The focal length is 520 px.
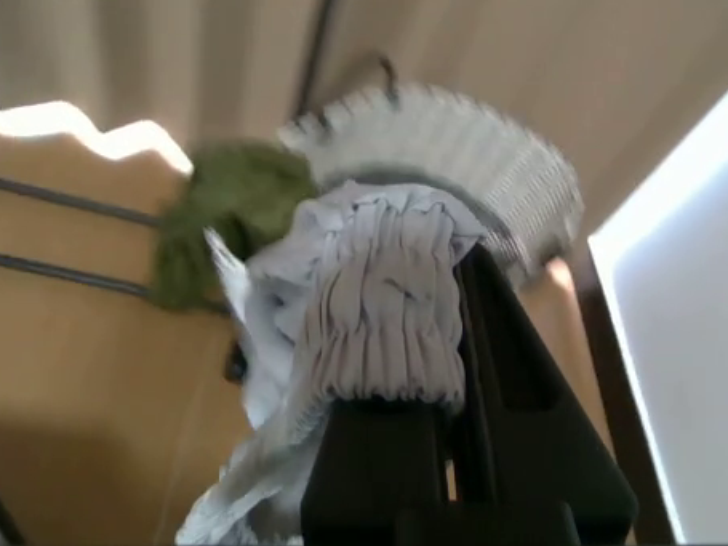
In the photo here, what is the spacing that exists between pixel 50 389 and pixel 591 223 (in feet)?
3.569

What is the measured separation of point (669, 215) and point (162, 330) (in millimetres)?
942

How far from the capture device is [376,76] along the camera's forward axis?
0.980m

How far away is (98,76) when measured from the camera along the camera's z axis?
986 mm

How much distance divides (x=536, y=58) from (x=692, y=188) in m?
0.379

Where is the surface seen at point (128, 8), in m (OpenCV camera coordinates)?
(-0.389, -0.438, 0.880)

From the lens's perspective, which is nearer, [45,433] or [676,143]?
[45,433]

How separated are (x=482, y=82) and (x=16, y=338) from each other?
2.935 ft

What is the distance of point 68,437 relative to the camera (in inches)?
28.57

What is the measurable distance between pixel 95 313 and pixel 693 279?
100.7 centimetres

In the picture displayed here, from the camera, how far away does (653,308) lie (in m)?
0.972

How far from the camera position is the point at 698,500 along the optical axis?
808 millimetres

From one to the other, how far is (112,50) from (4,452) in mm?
673

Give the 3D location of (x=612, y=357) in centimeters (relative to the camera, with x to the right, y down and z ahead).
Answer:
(51.2, 17.5, 104.2)

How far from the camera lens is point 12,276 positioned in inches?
32.43

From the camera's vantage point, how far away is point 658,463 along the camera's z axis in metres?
0.888

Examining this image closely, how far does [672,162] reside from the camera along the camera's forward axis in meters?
0.989

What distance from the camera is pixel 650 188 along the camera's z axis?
3.409 ft

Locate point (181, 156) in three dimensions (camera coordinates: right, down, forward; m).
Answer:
(-0.358, -0.230, 1.047)

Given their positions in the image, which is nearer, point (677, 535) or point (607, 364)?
point (677, 535)

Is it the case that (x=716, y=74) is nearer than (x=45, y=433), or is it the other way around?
(x=45, y=433)
